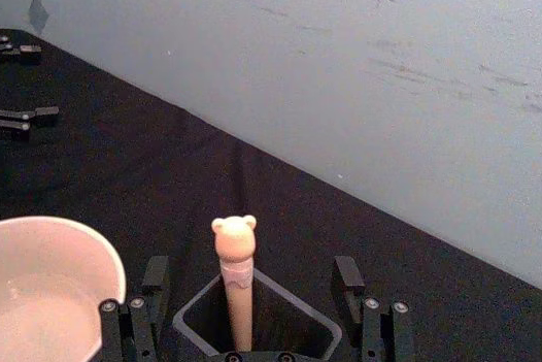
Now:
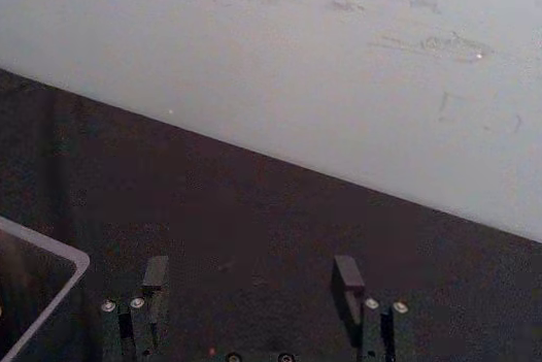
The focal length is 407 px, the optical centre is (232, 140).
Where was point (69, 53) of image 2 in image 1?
[258, 113]
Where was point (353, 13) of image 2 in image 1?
out of view
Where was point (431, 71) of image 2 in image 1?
out of view
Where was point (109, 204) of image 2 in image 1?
[289, 258]
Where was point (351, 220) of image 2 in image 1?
[526, 322]
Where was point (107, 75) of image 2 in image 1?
[288, 136]
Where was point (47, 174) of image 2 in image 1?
hidden
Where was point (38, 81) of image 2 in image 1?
[226, 132]
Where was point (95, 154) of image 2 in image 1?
[275, 207]
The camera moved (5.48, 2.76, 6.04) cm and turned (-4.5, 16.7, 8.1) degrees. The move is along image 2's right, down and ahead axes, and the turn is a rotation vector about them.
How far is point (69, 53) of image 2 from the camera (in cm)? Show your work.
Same point in image 1: (258, 113)
Lens distortion: small
With the camera's turn undone = (258, 113) rotated by (4.5, -16.7, -8.1) degrees = (131, 85)
Parallax in x = 131 - 69 = 62 px
Pixels from centre = 131 - 232 = -101 px
Depth = (focal length * move right - pixels from centre * move ahead) / parallax = (407 * 5.48 - (-101) * 6.04) / 62 = (2230.36 - (-610.04)) / 62 = 2840.4 / 62 = 45.8 cm
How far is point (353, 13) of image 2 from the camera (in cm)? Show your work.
Same point in image 1: out of view, so can't triangulate
Depth by eye ~ 34.3 cm
